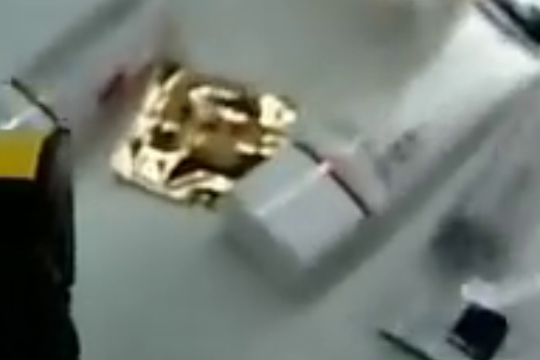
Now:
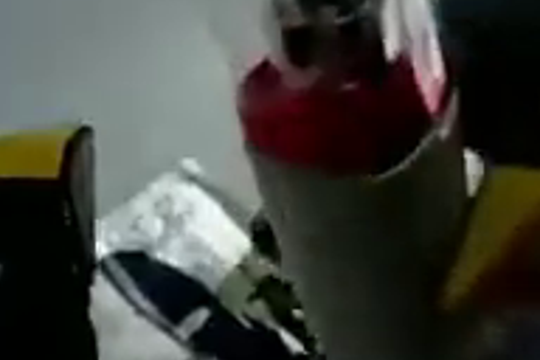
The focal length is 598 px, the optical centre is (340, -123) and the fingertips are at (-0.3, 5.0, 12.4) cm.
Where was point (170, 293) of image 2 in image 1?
[534, 23]
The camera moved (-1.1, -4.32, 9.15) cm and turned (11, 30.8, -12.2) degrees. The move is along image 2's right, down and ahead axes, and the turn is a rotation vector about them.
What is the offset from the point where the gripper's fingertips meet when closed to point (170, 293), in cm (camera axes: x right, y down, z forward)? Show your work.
Same point in image 1: (534, 23)
Lens distortion: too large to triangulate
Depth: about 22.5 cm
Right of the camera: about -8.1 cm
Down from the camera: about 19.8 cm
Offset = (right, down, depth) - fingertips = (-8.1, 19.8, 22.5) - (-0.3, 5.0, 12.4) = (-7.8, 14.8, 10.1) cm
Between the fingers? no
